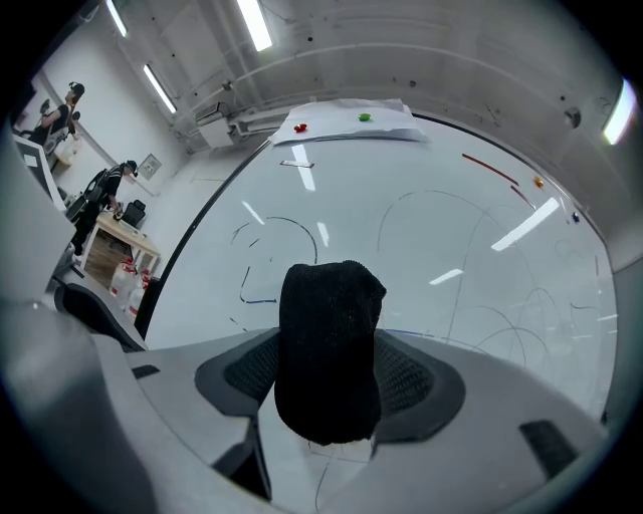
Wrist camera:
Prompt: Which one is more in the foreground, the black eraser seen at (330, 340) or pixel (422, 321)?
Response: The black eraser seen at (330, 340).

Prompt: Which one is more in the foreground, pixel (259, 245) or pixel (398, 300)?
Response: Pixel (398, 300).

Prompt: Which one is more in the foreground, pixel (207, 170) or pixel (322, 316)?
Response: Pixel (322, 316).

